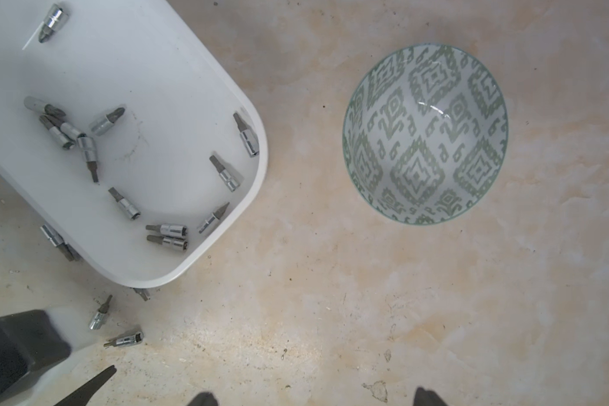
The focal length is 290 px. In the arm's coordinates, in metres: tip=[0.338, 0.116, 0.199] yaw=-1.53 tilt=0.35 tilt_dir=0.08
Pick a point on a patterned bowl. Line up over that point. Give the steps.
Patterned bowl: at (424, 134)
Spot straight below the gripper: (321, 261)
Offset right in the image ≈ 0.088 m
Offset up in the image ≈ 0.108 m
Image right, in the arm's axes = (cos(yaw), sin(yaw)) = (cos(-1.53), sin(-1.53)) = (0.041, -0.999)
Image up, in the arm's axes = (-sin(yaw), cos(yaw)) = (0.999, 0.041)
Move = offset right × image right + offset up × image up = 0.088 × (0.041, -0.999) + 0.108 × (0.999, 0.041) = (0.112, -0.083) m
Goal = tip + move = (0.338, 0.116) + (0.112, -0.083) = (0.450, 0.033) m
Length of the move = √(0.112² + (-0.083)²) = 0.139 m
Lined up already (within 0.02 m)? 0.139 ≥ 0.02, so no
